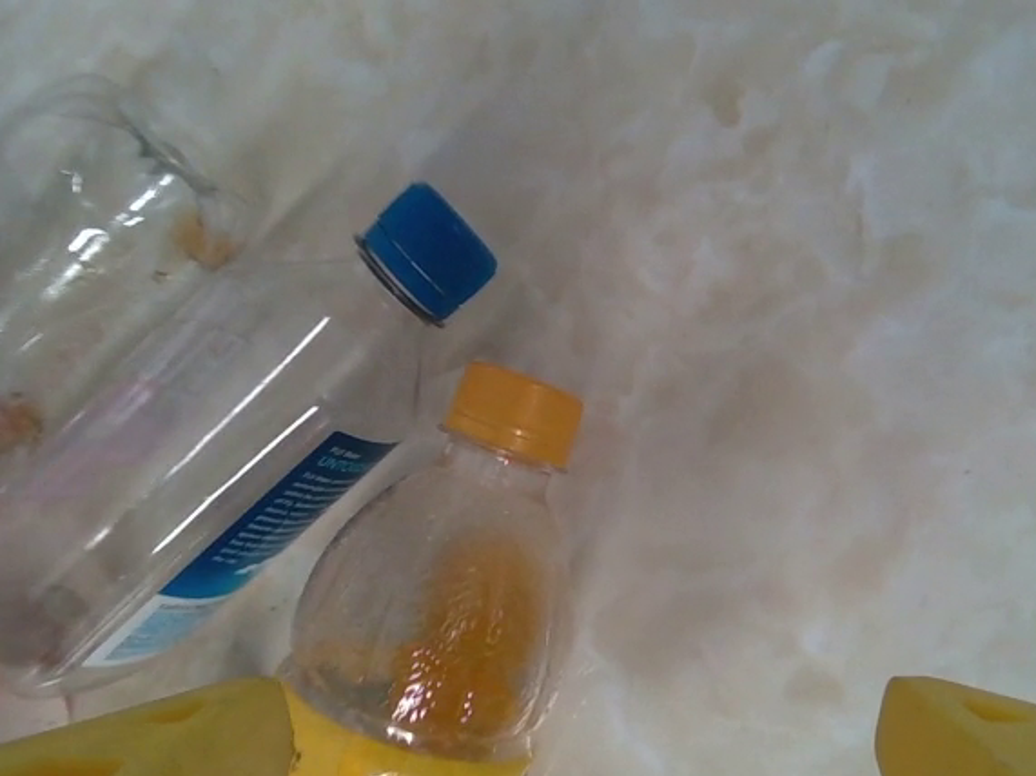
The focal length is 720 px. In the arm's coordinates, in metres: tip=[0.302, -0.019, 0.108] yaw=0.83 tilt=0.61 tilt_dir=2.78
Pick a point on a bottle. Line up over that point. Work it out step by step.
Bottle: pixel (412, 675)
Where the gripper would land: (676, 615)
Offset right in the picture: about -0.047 m
Offset up in the picture: about -0.006 m
Picture right, in the arm's axes = (cos(yaw), sin(yaw)) = (cos(0.83), sin(0.83)) = (0.675, 0.738)
Picture up, in the arm's axes = (-sin(yaw), cos(yaw)) = (-0.738, 0.675)
Move = offset right * picture right + offset up * picture up = -0.047 * (0.675, 0.738) + (-0.006) * (-0.738, 0.675) = (-0.027, -0.039) m
Goal = tip + move = (0.302, -0.019) + (-0.027, -0.039) = (0.275, -0.058) m
Length of the move = sqrt((-0.027)^2 + (-0.039)^2) = 0.047 m
Lined up before moving (within 0.02 m)? 0.047 >= 0.02, so no
